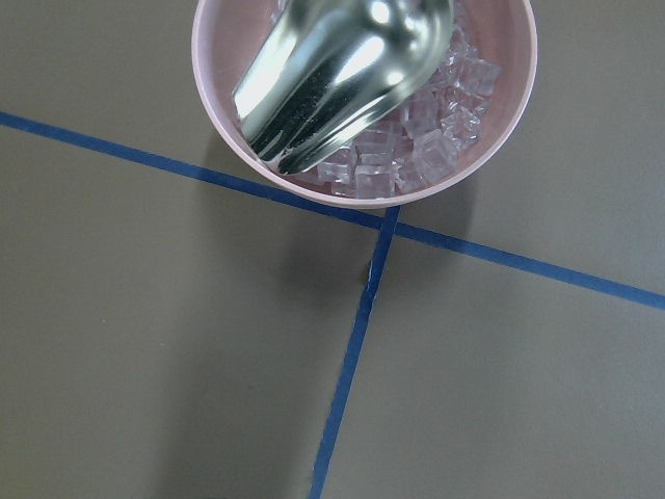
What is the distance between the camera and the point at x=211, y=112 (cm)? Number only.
27.6

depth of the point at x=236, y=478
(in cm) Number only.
33.3

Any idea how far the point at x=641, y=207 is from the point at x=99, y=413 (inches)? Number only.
16.8

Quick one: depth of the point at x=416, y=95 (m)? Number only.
0.322

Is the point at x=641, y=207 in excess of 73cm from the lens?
no

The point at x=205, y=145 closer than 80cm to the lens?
yes

